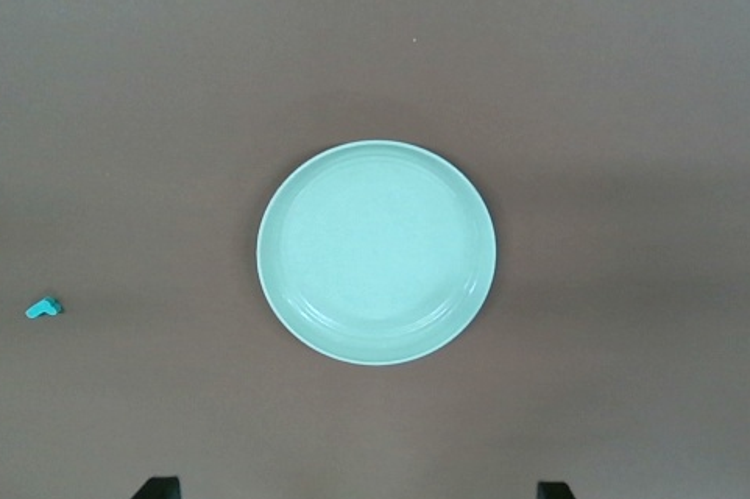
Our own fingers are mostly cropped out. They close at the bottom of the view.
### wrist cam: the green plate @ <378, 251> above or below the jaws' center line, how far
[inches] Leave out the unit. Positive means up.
+1.5

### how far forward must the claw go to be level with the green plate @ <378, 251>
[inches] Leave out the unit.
14.4

